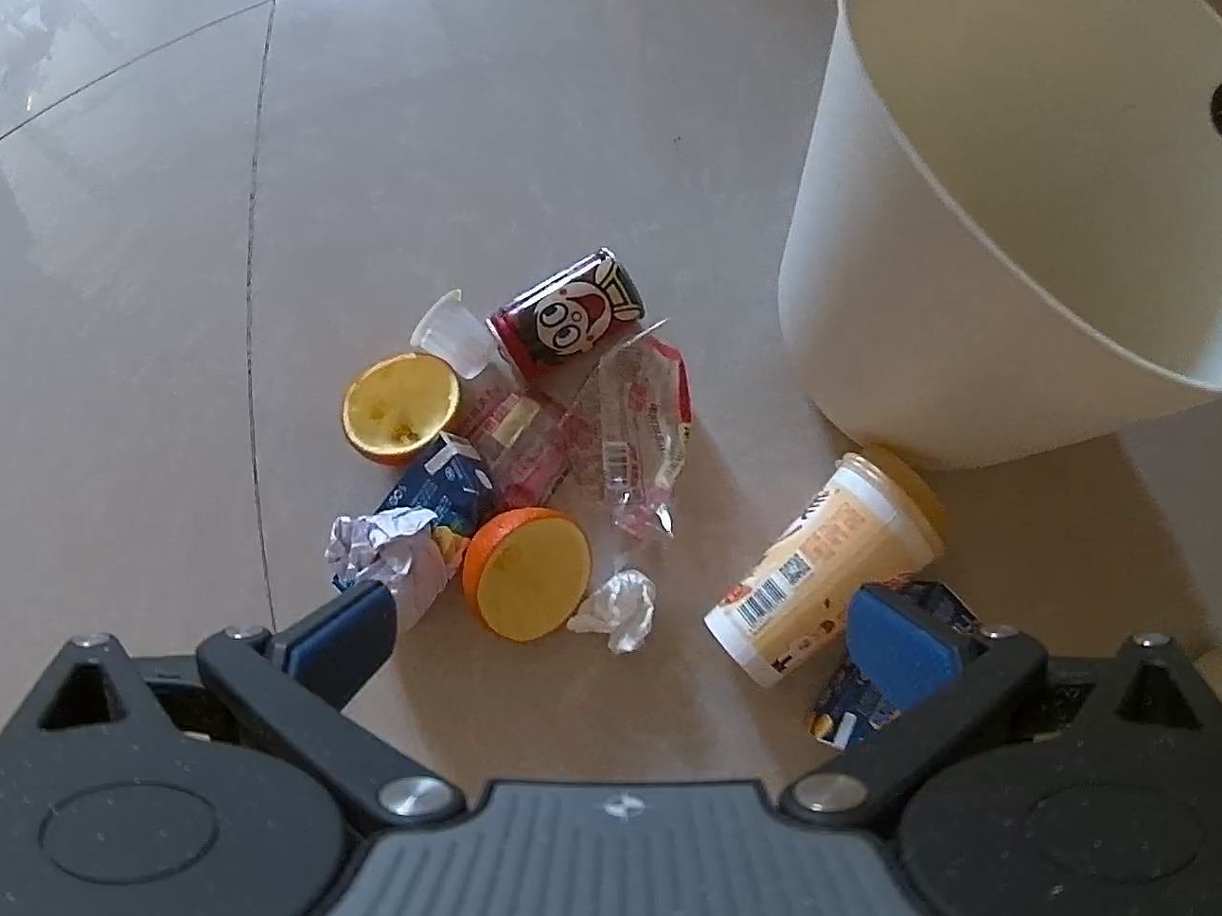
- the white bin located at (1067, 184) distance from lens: 14.3 inches
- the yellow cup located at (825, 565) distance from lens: 13.4 inches
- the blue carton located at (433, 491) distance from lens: 15.1 inches
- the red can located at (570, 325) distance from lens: 16.0 inches
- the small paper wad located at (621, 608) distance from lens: 15.0 inches
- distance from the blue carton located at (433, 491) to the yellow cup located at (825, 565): 8.5 inches
